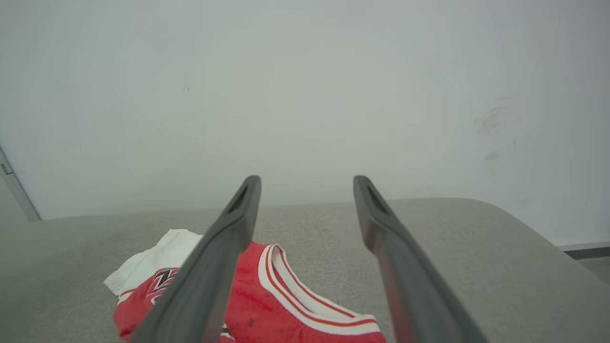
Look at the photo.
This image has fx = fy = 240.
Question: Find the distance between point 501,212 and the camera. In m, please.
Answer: 0.416 m

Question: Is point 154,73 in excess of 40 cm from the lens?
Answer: yes

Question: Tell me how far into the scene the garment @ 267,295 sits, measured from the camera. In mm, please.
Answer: 241 mm

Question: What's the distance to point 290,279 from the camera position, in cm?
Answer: 28.4 cm

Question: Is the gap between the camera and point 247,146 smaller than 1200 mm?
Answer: yes

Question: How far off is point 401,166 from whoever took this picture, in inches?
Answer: 23.9 in

